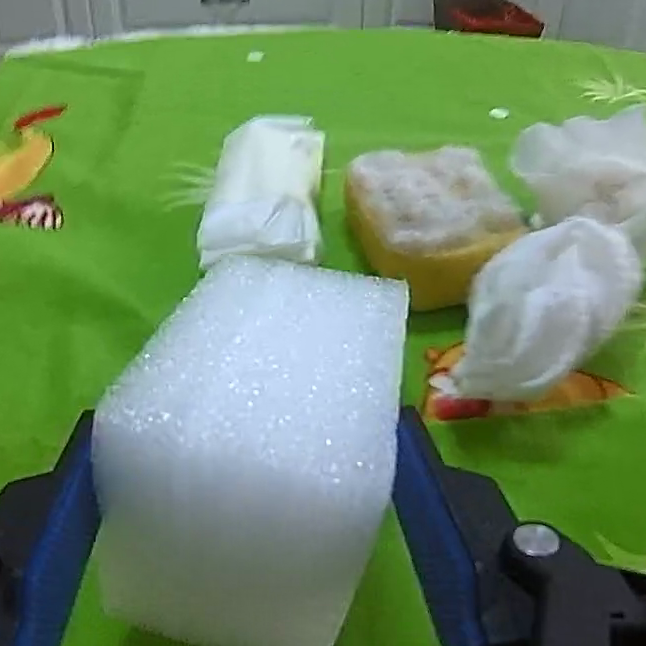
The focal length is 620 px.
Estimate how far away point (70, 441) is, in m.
0.103
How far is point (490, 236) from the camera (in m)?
0.194
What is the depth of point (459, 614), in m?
0.069
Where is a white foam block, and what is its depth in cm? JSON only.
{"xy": [253, 454], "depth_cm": 9.6}
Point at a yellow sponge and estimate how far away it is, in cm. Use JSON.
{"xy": [434, 213], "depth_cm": 19.5}
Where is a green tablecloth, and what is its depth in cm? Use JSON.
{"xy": [52, 373], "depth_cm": 19.1}
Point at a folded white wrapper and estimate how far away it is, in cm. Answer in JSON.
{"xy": [266, 194], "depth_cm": 21.7}
